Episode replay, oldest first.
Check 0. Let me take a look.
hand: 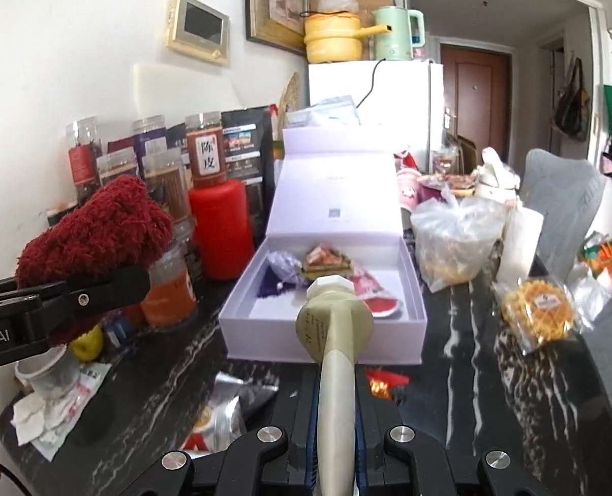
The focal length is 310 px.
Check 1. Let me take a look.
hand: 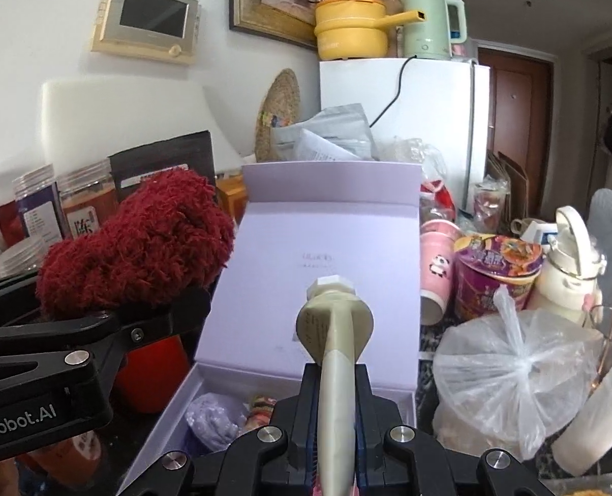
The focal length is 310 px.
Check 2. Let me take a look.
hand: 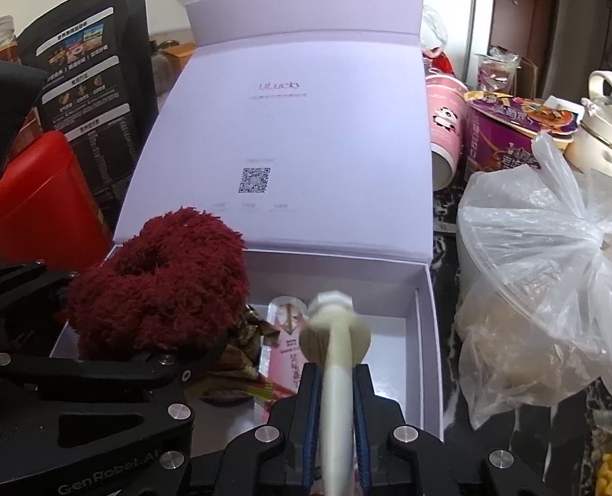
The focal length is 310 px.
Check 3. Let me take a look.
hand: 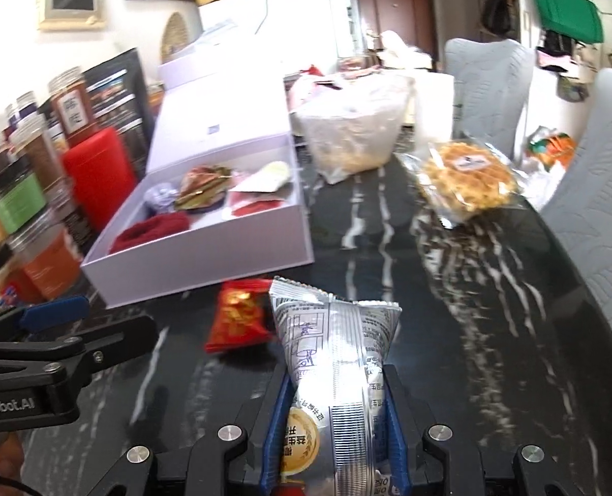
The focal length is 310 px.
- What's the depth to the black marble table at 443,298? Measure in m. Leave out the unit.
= 0.215
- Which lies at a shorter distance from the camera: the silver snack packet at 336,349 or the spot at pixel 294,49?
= silver snack packet at 336,349
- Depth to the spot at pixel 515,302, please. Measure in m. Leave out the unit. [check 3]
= 0.196
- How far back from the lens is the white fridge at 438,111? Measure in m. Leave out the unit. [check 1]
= 0.781
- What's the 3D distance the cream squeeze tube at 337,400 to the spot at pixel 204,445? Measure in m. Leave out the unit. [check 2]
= 0.120
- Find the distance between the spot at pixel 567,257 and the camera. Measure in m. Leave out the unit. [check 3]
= 0.221
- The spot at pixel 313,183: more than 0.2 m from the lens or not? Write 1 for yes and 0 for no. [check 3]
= 1
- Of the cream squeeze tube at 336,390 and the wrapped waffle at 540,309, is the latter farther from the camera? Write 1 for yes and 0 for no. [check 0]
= 1
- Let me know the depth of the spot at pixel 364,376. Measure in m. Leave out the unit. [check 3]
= 0.095
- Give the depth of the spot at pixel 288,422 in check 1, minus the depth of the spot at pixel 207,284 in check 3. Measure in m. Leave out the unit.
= -0.198
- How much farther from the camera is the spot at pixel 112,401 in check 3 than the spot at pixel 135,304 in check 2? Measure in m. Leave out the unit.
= 0.089
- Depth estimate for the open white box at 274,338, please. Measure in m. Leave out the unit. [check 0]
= 0.324
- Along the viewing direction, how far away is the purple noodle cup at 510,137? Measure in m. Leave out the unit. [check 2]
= 0.240
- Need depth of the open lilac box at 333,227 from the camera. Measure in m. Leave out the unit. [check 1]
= 0.369
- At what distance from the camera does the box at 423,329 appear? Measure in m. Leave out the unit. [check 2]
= 0.156
